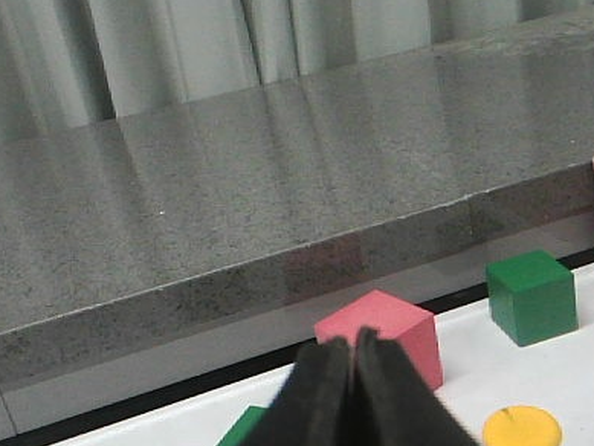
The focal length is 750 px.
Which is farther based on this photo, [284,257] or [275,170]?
[275,170]

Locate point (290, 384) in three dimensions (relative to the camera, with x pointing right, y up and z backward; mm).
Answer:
(-1, -22, -104)

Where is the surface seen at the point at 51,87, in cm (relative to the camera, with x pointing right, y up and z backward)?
(-35.5, 19.6, -111.7)

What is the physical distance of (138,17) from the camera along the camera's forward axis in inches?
43.76

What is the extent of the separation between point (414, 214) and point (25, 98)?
0.758 metres

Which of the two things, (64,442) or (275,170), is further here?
(275,170)

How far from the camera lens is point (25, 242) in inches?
27.49

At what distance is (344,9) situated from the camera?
3.916ft

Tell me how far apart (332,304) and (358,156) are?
7.73 inches

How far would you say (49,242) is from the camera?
0.685 metres

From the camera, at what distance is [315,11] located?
114.4cm

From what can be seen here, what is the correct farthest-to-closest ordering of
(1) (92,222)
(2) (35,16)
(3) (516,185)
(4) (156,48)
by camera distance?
(4) (156,48), (2) (35,16), (1) (92,222), (3) (516,185)

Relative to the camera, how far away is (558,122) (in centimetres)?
70.5

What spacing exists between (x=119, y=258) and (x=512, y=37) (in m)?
0.767

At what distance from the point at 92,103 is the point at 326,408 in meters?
1.085

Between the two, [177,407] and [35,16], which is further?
[35,16]

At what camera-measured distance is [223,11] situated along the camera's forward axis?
1107 millimetres

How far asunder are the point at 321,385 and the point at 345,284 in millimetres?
484

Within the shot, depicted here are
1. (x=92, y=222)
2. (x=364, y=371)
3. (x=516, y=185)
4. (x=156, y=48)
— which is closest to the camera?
(x=364, y=371)

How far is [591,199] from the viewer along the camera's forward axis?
0.610m

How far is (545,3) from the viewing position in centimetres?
125.9

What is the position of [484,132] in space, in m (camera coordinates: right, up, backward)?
(0.184, 0.089, -0.722)

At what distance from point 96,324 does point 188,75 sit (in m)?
0.662
